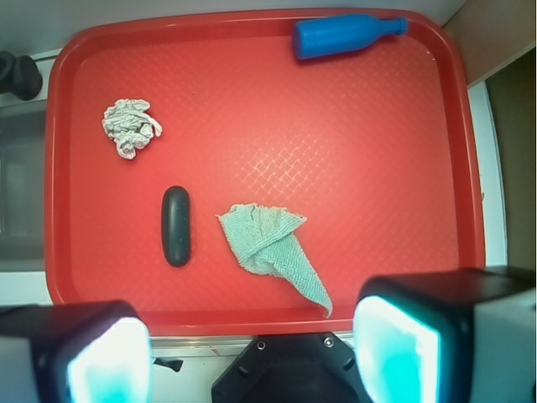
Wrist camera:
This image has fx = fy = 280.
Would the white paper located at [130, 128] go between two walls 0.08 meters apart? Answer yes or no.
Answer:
yes
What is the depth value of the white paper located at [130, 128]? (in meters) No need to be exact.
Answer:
around 0.28 meters
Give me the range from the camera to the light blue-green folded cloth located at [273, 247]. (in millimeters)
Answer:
around 270 millimeters
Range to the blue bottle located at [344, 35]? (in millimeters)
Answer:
around 275 millimeters
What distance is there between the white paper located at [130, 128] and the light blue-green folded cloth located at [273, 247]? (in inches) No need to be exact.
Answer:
around 8 inches
